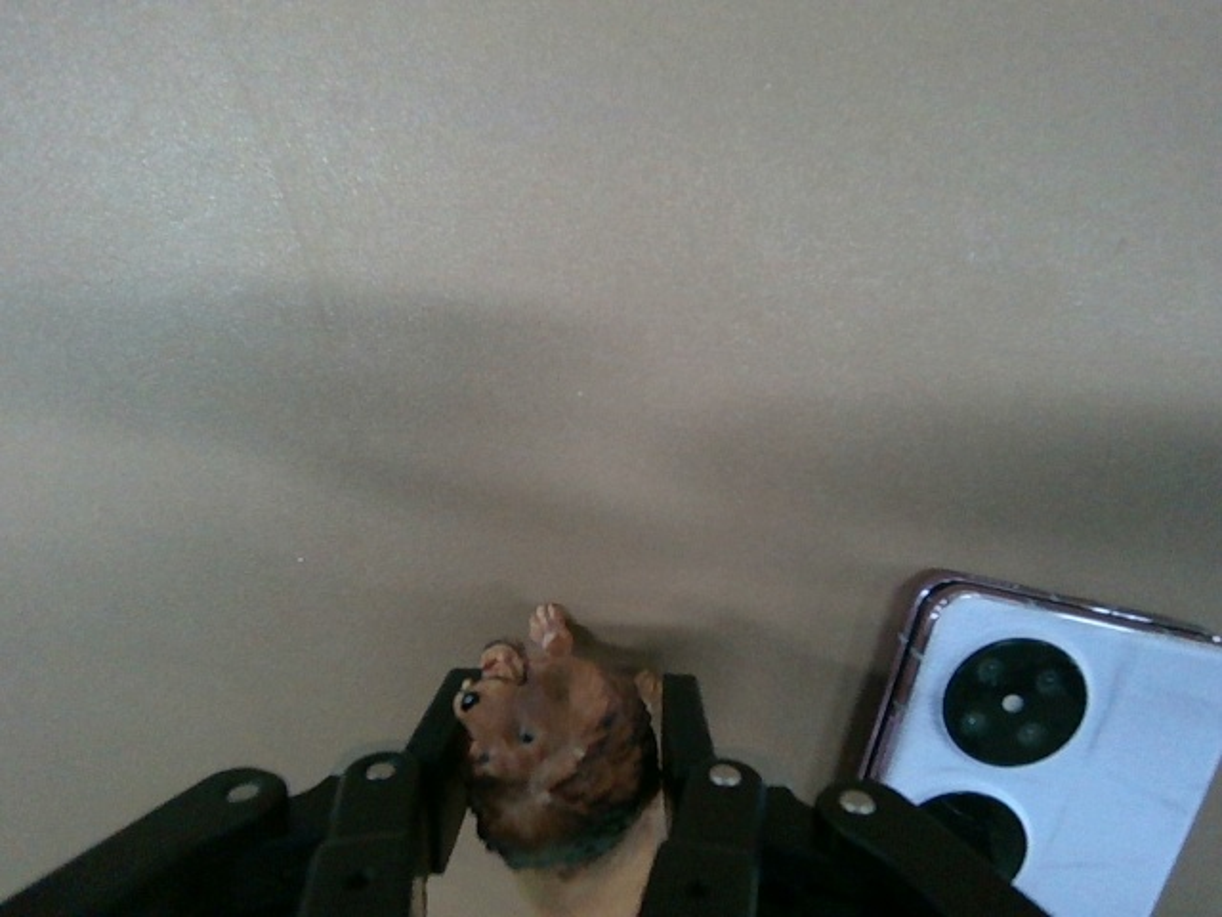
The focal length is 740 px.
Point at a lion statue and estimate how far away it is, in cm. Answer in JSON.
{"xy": [554, 767], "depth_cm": 11.8}
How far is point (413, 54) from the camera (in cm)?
15.6
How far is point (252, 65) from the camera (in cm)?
15.9
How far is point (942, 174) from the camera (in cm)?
15.6
